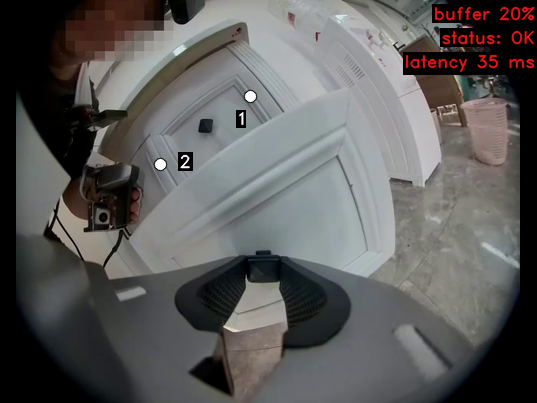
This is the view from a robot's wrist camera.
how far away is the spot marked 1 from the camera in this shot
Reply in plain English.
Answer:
Roughly 205mm.
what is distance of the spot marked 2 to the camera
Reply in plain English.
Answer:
Depth: 224mm.
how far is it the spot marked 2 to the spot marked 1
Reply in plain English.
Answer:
~255mm
